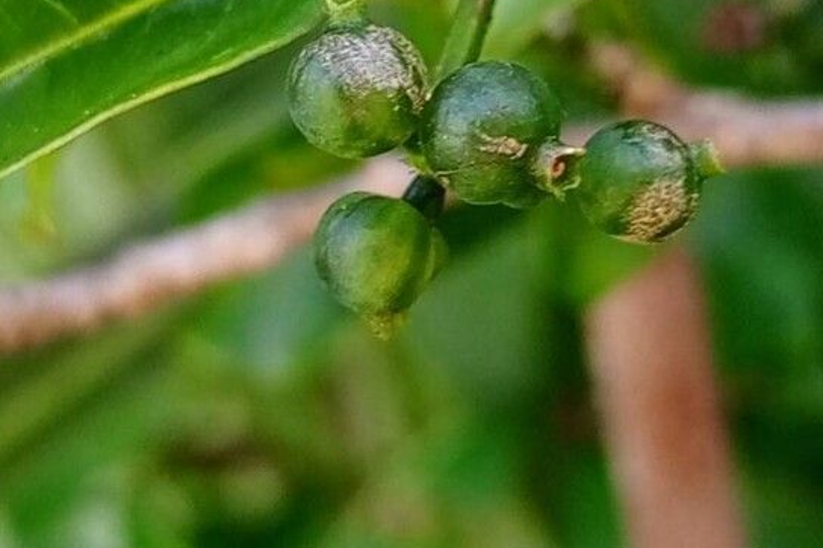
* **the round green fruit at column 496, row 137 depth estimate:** 11.6 cm
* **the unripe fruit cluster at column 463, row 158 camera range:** 11.7 cm
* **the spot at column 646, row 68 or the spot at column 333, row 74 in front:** The spot at column 333, row 74
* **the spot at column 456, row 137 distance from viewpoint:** 11.6 cm
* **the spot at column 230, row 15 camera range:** 12.9 cm
